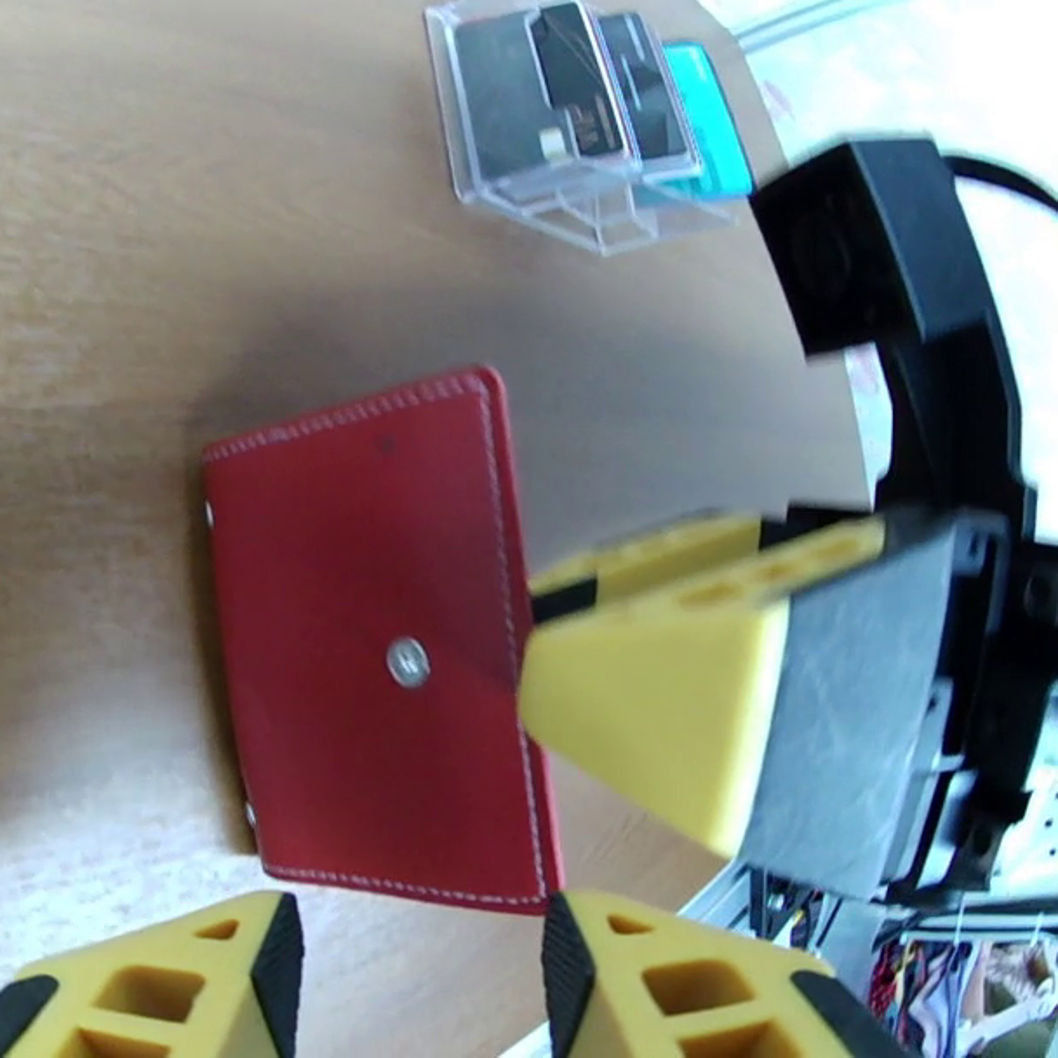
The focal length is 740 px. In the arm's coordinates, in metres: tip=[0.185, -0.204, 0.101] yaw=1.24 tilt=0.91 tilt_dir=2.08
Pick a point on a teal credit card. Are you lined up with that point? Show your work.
Teal credit card: pixel (724, 178)
Where the gripper would land if lowered vertically: (183, 796)
Error right in the picture ≈ 0.181 m
Error up in the picture ≈ 0.225 m
Picture right, in the arm's axes = (cos(yaw), sin(yaw)) = (cos(1.24), sin(1.24)) = (0.325, 0.946)
Picture up, in the arm's axes = (-sin(yaw), cos(yaw)) = (-0.946, 0.325)
Move = error right × picture right + error up × picture up = 0.181 × (0.325, 0.946) + 0.225 × (-0.946, 0.325) = (-0.154, 0.244) m
Target = tip + move = (0.185, -0.204) + (-0.154, 0.244) = (0.031, 0.040) m
Distance to move = √((-0.154)² + 0.244²) = 0.289 m
Lined up (within 0.02 m)? 0.289 ≥ 0.02, so no
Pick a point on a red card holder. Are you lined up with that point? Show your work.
Red card holder: pixel (371, 592)
Where the gripper would land if lowered vertically: (183, 796)
Error right in the picture ≈ 0.016 m
Error up in the picture ≈ 0.047 m
Picture right, in the arm's axes = (cos(yaw), sin(yaw)) = (cos(1.24), sin(1.24)) = (0.325, 0.946)
Picture up, in the arm's axes = (-sin(yaw), cos(yaw)) = (-0.946, 0.325)
Move = error right × picture right + error up × picture up = 0.016 × (0.325, 0.946) + 0.047 × (-0.946, 0.325) = (-0.039, 0.030) m
Target = tip + move = (0.185, -0.204) + (-0.039, 0.030) = (0.146, -0.174) m
Distance to move = √((-0.039)² + 0.030²) = 0.049 m
Lined up (within 0.02 m)? 0.049 ≥ 0.02, so no
